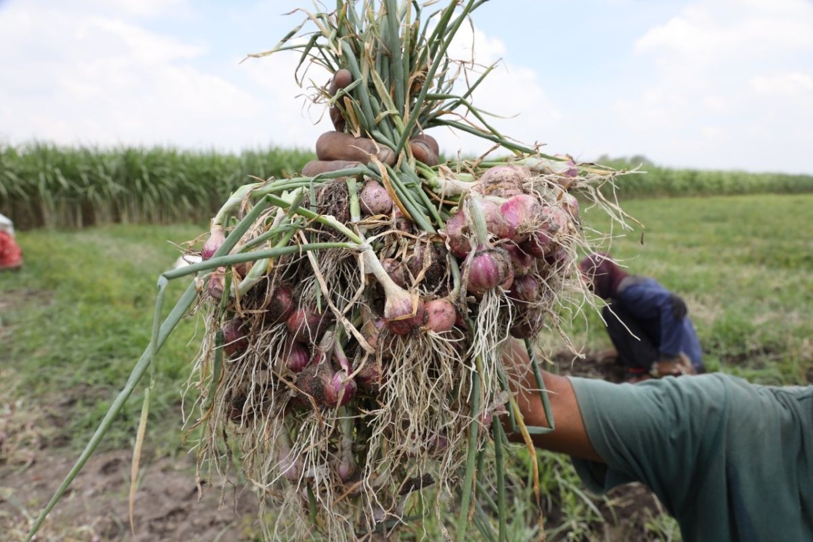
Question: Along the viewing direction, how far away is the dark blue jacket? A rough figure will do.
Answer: 385 cm.

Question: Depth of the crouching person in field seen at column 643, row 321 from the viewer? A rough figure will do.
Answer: 403 cm.

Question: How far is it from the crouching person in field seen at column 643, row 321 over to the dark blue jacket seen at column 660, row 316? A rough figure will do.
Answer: 19 cm.

